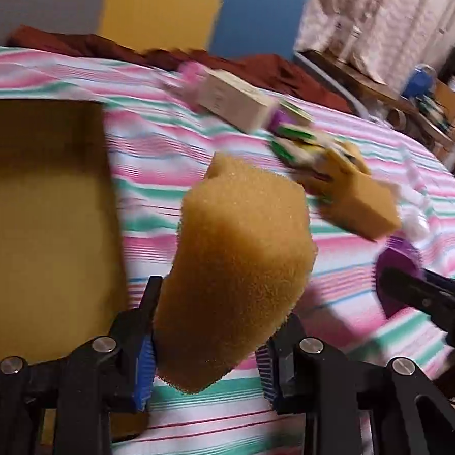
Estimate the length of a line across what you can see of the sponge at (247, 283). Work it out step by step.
Real span ≈ 3.0 cm
Opposite edges: (173, 265), (299, 296)
Span in the image = sqrt((299 - 173)^2 + (296 - 265)^2) = 130 px
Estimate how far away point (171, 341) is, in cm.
8.1
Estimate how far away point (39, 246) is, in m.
0.21
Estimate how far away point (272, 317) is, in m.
0.07
